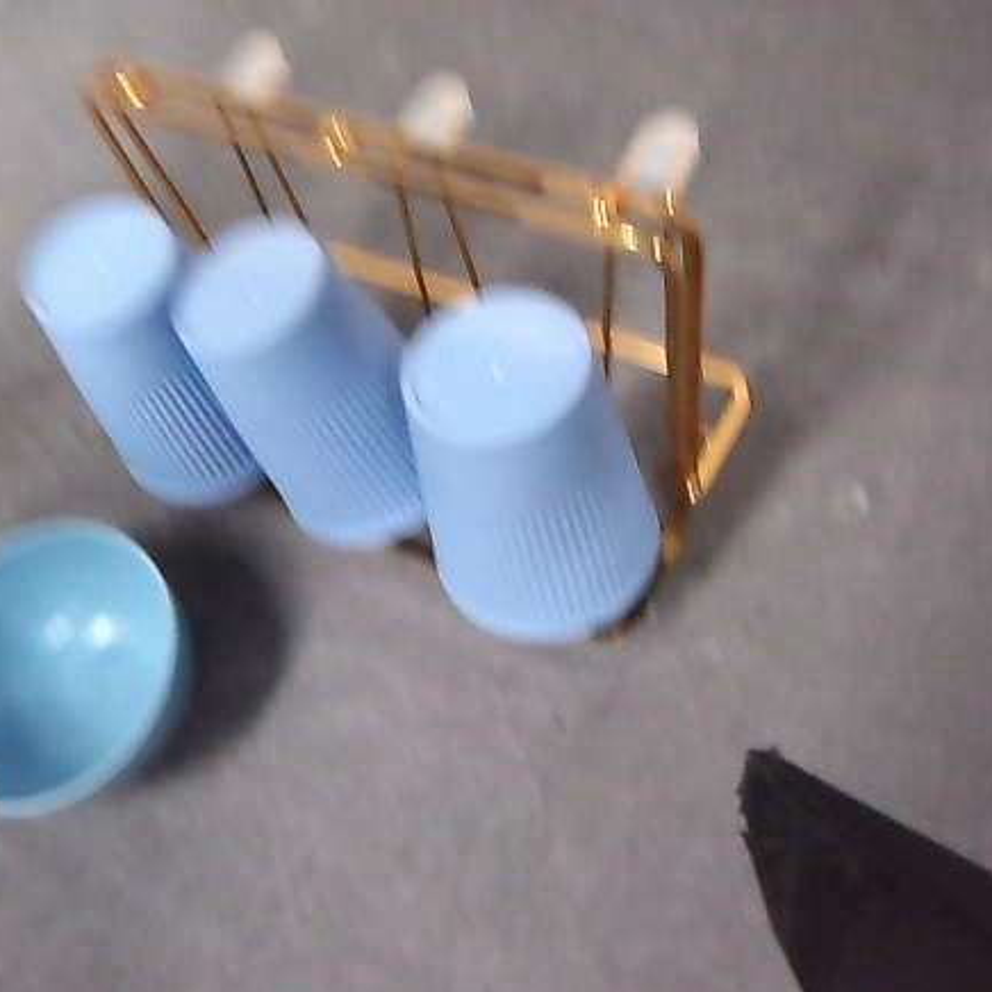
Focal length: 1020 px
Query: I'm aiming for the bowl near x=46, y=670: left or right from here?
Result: left
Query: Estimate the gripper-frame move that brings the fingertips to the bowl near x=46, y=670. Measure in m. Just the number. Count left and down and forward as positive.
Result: [0.14, 0.15, 0.30]
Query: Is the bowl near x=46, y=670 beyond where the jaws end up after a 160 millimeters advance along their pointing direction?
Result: yes
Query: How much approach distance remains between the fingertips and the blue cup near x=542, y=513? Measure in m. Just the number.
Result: 0.19
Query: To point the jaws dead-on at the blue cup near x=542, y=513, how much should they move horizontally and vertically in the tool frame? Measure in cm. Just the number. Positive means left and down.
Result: [-5, 3]
